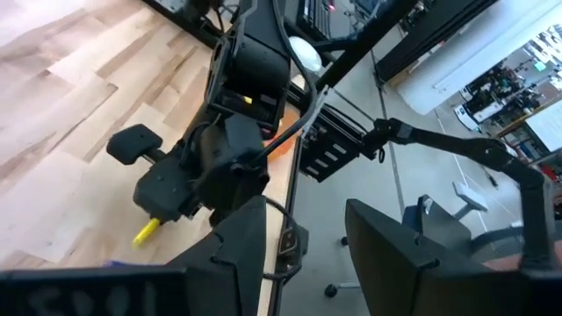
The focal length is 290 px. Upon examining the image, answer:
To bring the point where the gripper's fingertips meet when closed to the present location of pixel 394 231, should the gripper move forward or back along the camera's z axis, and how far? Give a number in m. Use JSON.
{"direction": "back", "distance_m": 0.032}

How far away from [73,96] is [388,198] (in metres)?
2.48

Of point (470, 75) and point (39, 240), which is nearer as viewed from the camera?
point (39, 240)

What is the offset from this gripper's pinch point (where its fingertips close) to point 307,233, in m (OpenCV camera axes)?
(0.031, 0.105, 0.373)

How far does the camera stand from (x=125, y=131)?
0.34 meters

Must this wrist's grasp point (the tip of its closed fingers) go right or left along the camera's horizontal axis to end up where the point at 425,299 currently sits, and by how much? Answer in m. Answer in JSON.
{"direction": "right", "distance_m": 0.019}

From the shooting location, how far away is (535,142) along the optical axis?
4.29 m

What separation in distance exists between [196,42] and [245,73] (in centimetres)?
49.7

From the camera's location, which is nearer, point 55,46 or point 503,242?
point 55,46

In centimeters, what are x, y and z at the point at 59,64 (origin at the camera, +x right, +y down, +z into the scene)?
(-35.3, -15.1, 44.3)

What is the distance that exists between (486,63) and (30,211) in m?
4.59

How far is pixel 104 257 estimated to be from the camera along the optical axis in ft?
1.12

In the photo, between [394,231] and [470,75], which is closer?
[394,231]

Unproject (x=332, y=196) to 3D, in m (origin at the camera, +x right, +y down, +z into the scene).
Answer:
(0.356, 0.259, 2.078)

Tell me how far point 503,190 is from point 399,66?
3.05 metres

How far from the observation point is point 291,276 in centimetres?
47.7

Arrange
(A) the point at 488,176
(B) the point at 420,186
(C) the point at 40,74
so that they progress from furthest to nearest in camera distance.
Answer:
(A) the point at 488,176 > (B) the point at 420,186 > (C) the point at 40,74

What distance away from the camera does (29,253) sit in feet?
1.00

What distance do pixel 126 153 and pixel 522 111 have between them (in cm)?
597.0

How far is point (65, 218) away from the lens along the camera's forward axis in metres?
0.34

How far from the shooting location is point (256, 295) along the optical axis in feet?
0.28

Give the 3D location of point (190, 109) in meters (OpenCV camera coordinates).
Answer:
(-0.183, -0.101, 0.558)

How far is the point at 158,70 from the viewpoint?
56.2 cm

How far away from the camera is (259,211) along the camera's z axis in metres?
0.09

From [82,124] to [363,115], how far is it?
3.02 metres

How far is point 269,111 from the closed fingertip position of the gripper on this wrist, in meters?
0.20

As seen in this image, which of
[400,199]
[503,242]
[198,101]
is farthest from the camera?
[400,199]
